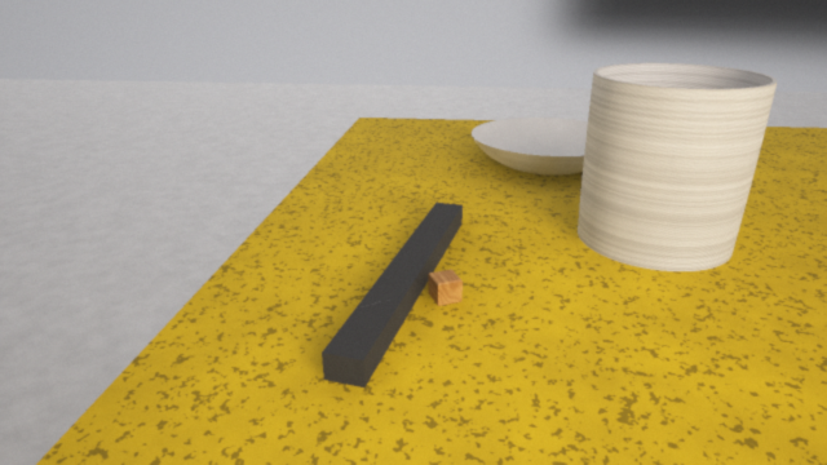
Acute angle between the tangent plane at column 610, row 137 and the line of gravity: 1 degree
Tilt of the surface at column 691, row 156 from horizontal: 89 degrees
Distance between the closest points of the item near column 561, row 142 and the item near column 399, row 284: 123 mm
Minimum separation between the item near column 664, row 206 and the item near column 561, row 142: 64 mm
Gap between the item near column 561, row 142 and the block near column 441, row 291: 237 mm
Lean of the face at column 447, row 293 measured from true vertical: 0 degrees
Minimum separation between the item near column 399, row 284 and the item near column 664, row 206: 100 mm
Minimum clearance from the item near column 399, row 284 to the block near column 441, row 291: 6 mm
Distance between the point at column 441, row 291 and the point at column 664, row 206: 175 mm
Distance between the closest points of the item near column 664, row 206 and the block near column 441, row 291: 134 mm
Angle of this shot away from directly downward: 66 degrees
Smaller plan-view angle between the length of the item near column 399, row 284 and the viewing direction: 17 degrees
